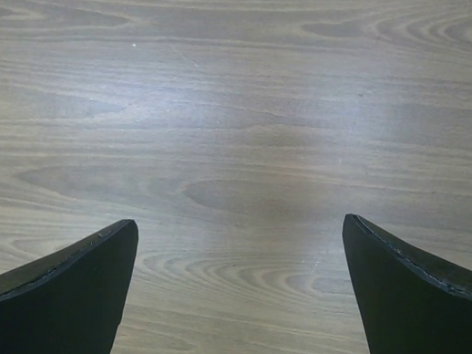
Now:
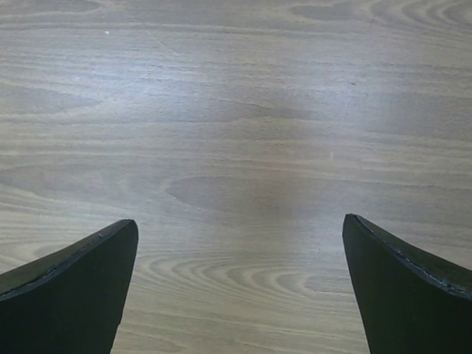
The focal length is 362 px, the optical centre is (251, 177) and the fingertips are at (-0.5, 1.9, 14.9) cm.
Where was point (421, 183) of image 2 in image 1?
[424, 190]
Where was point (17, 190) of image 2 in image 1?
[43, 189]
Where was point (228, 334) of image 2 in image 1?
[237, 333]
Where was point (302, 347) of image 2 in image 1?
[309, 347]
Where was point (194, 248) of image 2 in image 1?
[207, 248]
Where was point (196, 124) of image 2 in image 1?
[213, 130]
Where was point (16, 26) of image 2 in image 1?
[51, 38]
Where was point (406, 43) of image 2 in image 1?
[410, 58]
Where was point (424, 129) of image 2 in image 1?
[427, 138]
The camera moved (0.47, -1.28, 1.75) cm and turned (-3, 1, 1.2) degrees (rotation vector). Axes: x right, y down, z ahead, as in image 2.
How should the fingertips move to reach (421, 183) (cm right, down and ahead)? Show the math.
Same point in image 1: (424, 190)
Lens distortion: small
With the camera's turn undone = (424, 190) rotated by (3, -1, -1.2) degrees = (416, 167)
Disparity in y = 167 − 183 = -16 px
Pixels from centre = 167 − 177 = -10 px
Depth = (focal length × move down − pixels from centre × move ahead) ÷ disparity = (362 × (-1.28) − (-10) × 1.75) ÷ (-16) = (-463.36 − (-17.5)) ÷ (-16) = -445.86 ÷ (-16) = 27.9 cm
Right of the camera = (x − centre x) × depth ÷ focal length = (421 − 251) × 27.9 ÷ 362 = 13.1 cm
Down from the camera = (y − centre y) × depth ÷ focal length = (183 − 177) × 27.9 ÷ 362 = 0.5 cm
From the fingertips = (right, down, depth) − fingertips = (13.1, 0.5, 27.9) − (-0.5, 1.9, 14.9) = (13.6, -1.4, 13.0) cm
Between the fingers? no
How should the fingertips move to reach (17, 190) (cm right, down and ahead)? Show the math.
Same point in image 1: (43, 189)
Lens distortion: small
With the camera's turn undone = (43, 189) rotated by (3, -1, -1.2) degrees = (35, 175)
Disparity in x = 35 − 17 = 18 px
Pixels from centre = 35 − 251 = -216 px
Depth = (focal length × move right − pixels from centre × move ahead) ÷ disparity = (362 × 0.47 − (-216) × 1.75) ÷ 18 = (170.14 − (-378)) ÷ 18 = 548.14 ÷ 18 = 30.5 cm
Right of the camera ≈ -20.0 cm
Down from the camera ≈ 1.1 cm
From the fingertips = (right, down, depth) − fingertips = (-20.0, 1.1, 30.5) − (-0.5, 1.9, 14.9) = (-19.5, -0.8, 15.6) cm
Between the fingers? no
